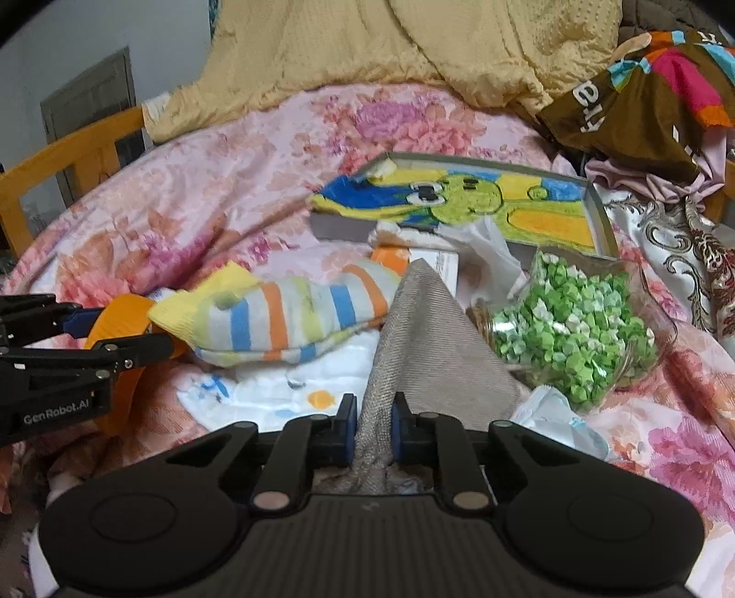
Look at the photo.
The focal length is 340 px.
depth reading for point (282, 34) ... 671 millimetres
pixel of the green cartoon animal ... (464, 198)
